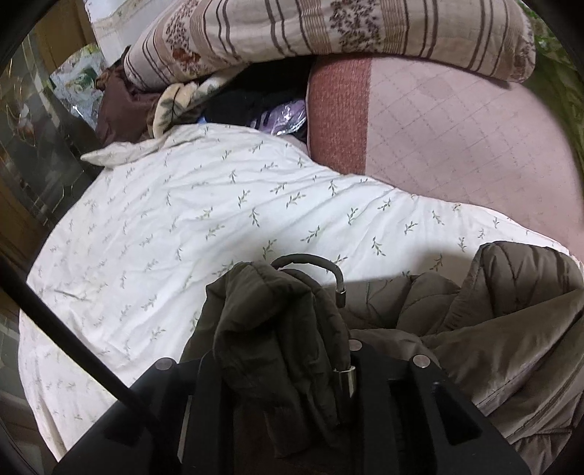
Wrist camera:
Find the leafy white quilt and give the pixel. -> (182, 219)
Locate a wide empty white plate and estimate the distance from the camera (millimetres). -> I don't see any wide empty white plate in this image.
